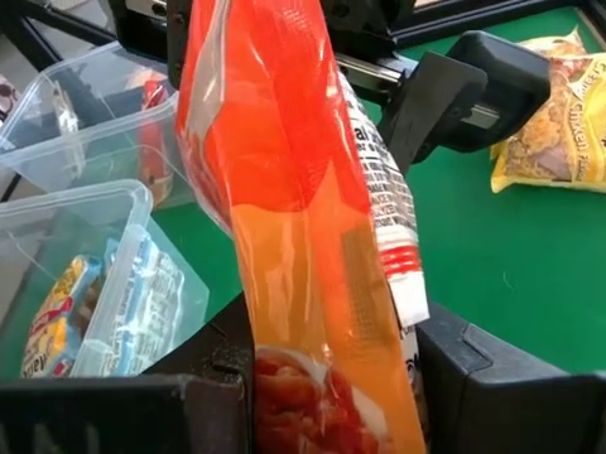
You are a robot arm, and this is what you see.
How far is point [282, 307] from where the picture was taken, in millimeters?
66

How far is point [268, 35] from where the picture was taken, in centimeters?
7.3

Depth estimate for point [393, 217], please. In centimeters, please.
7.2

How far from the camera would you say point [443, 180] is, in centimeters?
41.9

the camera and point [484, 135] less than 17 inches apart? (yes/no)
Yes

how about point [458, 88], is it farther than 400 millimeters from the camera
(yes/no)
No

